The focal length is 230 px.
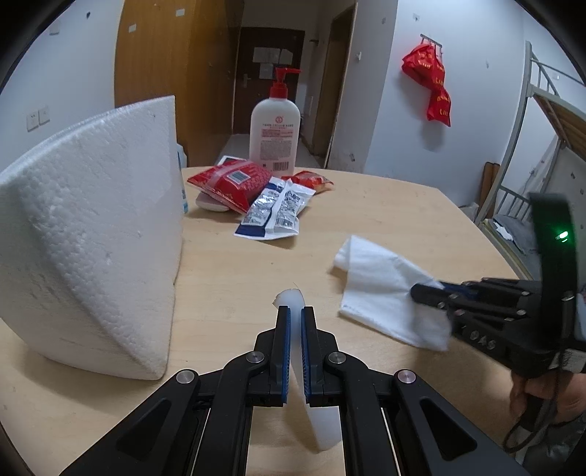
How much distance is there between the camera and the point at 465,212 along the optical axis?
1646 millimetres

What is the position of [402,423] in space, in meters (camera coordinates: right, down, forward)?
(0.034, 0.053, 0.050)

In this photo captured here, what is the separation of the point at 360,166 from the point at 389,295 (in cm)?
159.0

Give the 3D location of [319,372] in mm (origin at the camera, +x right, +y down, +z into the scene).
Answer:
(9, 43, 75)

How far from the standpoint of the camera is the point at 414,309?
18.8 centimetres

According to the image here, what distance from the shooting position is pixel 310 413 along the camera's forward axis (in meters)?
0.129

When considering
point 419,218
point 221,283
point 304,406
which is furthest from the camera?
point 419,218

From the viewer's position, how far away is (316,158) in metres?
2.763

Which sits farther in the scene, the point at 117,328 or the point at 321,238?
the point at 321,238

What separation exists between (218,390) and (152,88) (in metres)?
1.724

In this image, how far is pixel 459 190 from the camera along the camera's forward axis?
168.6cm

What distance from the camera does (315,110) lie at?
8.472 ft

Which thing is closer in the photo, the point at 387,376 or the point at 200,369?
the point at 387,376

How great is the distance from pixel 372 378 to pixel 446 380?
148 millimetres

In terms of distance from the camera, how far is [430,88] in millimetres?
1014

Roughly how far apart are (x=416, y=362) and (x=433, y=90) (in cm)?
175.1

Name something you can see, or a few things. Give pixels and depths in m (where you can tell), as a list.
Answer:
- white foam strip (291, 297): 0.132 m
- light wooden table (385, 205): 0.371 m
- white foam block (92, 234)
- tissue (377, 275): 0.201 m
- pump bottle (275, 132): 0.318 m

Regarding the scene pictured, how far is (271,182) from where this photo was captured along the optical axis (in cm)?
32.3
